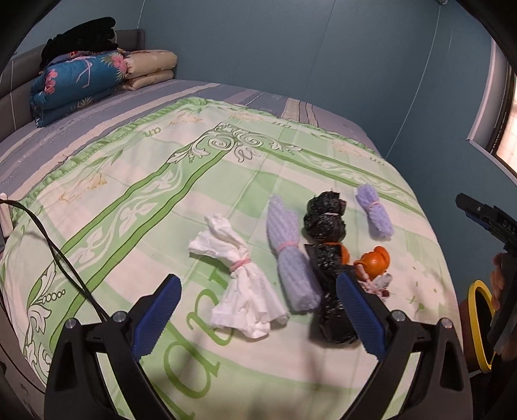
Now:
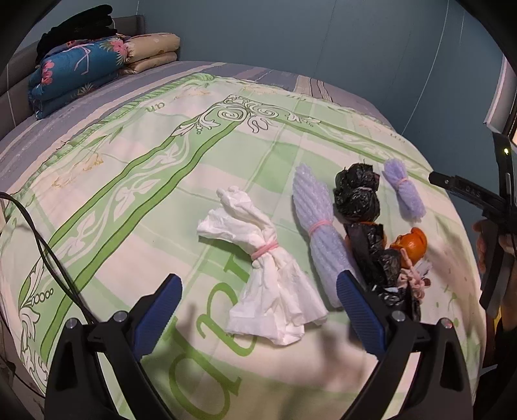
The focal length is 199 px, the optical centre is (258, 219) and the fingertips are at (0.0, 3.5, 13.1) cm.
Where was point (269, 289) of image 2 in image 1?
[242, 293]
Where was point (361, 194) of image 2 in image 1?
[326, 219]
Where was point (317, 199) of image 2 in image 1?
[285, 225]
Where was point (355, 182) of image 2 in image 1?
[322, 208]
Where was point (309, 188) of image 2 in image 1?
[279, 215]
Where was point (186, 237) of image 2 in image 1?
[179, 253]
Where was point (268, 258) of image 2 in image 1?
[241, 270]
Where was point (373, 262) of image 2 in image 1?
[327, 275]
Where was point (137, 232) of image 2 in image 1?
[139, 247]
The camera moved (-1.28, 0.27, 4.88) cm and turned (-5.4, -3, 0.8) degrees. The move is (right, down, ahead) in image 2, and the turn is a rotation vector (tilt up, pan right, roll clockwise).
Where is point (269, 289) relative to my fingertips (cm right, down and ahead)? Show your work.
Same point in image 1: (242, 293)
Lens distortion: too large to triangulate
Depth by eye ≈ 13.9 cm
Right of the camera ≈ 0.8 cm
Down from the camera ≈ 5.1 cm
From the fingertips = (right, down, depth) − fingertips = (0.8, 5.1, 13.9) − (0.0, 3.5, 13.1) = (0.8, 1.6, 0.8) cm
Between the fingers? maybe
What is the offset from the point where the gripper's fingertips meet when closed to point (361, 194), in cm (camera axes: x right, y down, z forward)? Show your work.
Same point in image 1: (326, 219)
Lens distortion: too large to triangulate
Depth by eye ≈ 21.6 cm
Right of the camera ≈ 12.4 cm
Down from the camera ≈ -3.0 cm
From the fingertips = (right, down, depth) − fingertips = (12.4, -3.0, 21.6) − (0.0, 3.5, 13.1) = (12.4, -6.5, 8.5) cm
Between the fingers? no
